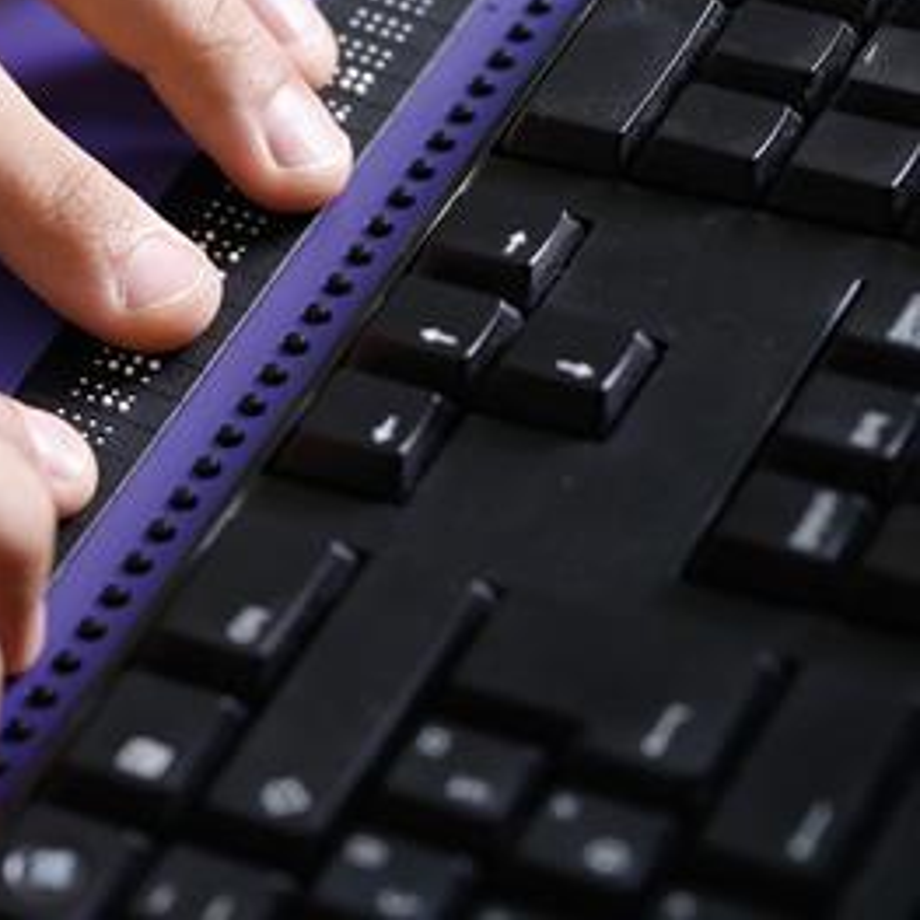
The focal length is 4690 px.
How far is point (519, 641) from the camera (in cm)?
44.5
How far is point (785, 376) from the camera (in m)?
0.47
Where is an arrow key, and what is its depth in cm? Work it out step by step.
Pixel: (571, 372)
Edges: (484, 393), (659, 355)
Apparent size = √((659 − 484)² + (393 − 355)²) = 179 px
True size ≈ 1.8 cm
Distance = focal length × true size / apparent size = 4690 × 1.8 / 179 = 47.2 cm
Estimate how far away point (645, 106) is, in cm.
50.0
